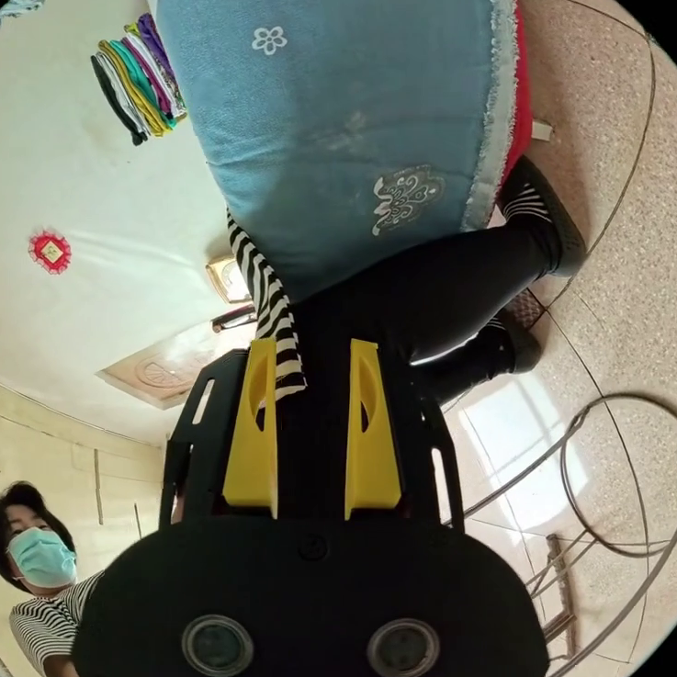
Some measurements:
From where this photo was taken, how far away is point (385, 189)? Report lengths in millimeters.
307

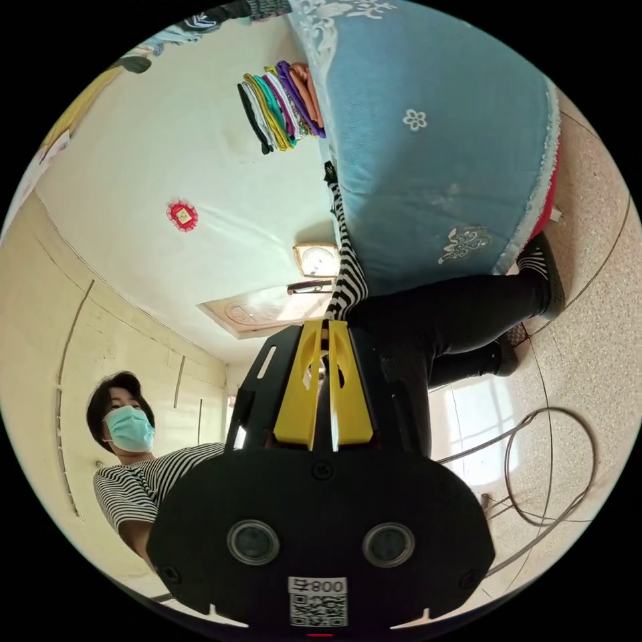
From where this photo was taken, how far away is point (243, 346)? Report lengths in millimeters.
3606

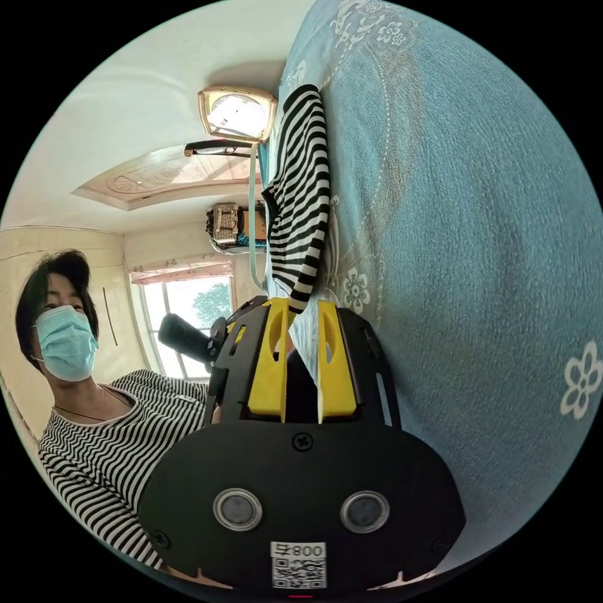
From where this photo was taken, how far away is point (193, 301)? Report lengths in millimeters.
3371

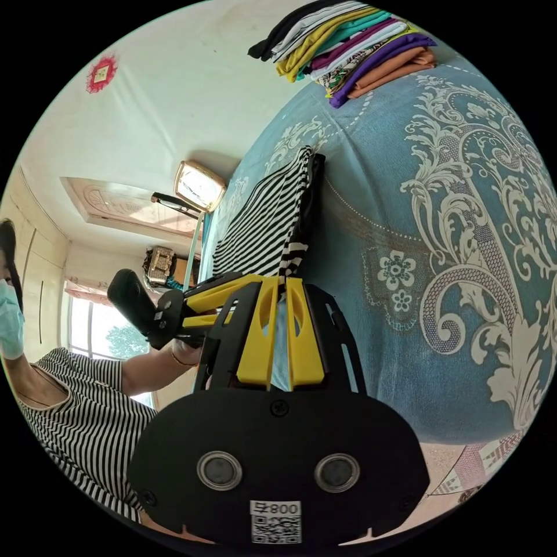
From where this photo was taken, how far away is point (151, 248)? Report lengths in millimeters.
2353

